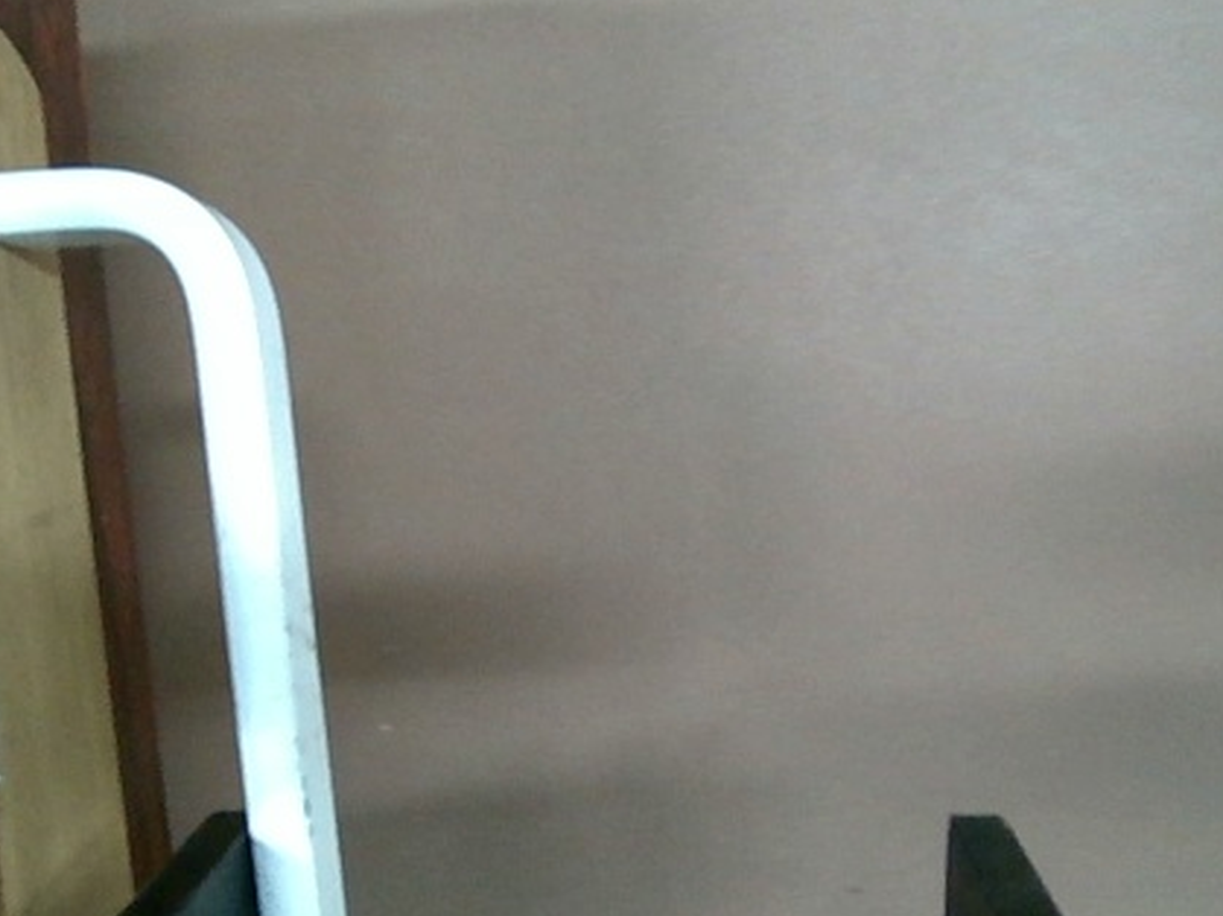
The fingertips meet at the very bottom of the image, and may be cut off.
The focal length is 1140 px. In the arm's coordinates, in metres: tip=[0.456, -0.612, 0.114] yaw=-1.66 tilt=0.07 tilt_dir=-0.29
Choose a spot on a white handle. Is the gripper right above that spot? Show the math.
White handle: at (284, 651)
Where the gripper would land: (639, 702)
Gap right in the picture: about -0.037 m
Gap up in the picture: about 0.041 m
Picture right, in the arm's axes = (cos(yaw), sin(yaw)) = (cos(-1.66), sin(-1.66)) = (-0.089, -0.996)
Picture up, in the arm's axes = (-sin(yaw), cos(yaw)) = (0.996, -0.089)
Move = gap right * picture right + gap up * picture up = -0.037 * (-0.089, -0.996) + 0.041 * (0.996, -0.089) = (0.044, 0.033) m
Goal = tip + move = (0.456, -0.612) + (0.044, 0.033) = (0.500, -0.579) m
Distance to move = sqrt(0.044^2 + 0.033^2) = 0.055 m
Lined up (within 0.02 m)? 0.055 >= 0.02, so no
